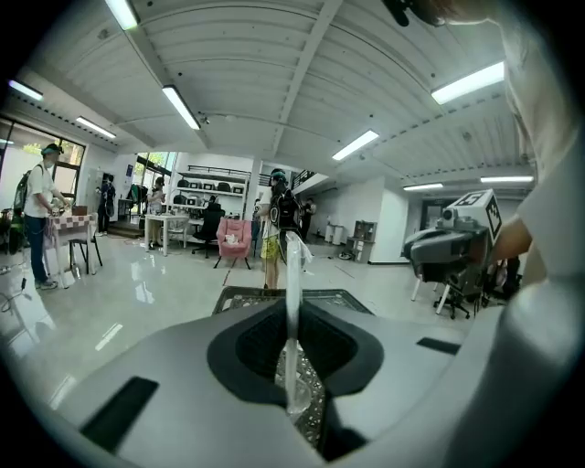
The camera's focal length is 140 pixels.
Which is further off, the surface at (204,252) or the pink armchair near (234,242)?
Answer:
The surface at (204,252).
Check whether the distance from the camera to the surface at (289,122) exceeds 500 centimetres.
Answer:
No.
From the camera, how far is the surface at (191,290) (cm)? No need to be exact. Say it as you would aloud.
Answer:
One hundred forty-nine centimetres.
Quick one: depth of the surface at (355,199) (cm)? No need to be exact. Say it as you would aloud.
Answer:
Four hundred ninety centimetres.
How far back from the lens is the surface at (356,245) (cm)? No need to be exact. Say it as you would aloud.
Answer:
Four hundred thirty-six centimetres.
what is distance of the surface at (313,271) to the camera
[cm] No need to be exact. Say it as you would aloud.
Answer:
Two hundred eighty-five centimetres.
